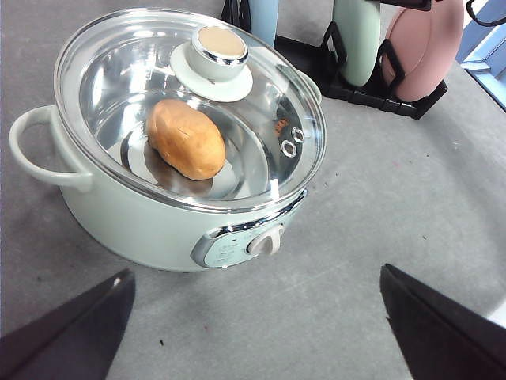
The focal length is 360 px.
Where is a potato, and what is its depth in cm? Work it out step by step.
Location: (183, 134)
Endpoints: (151, 112), (222, 166)
Size in pixels = √((222 - 151)² + (166 - 112)²) = 89 px
True size ≈ 8.9 cm
Depth = focal length · true size / size in pixels = 360 · 8.9 / 89 = 36.0 cm
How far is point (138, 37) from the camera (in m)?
0.361
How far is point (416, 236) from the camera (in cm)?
53.4
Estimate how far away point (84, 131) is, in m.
0.272
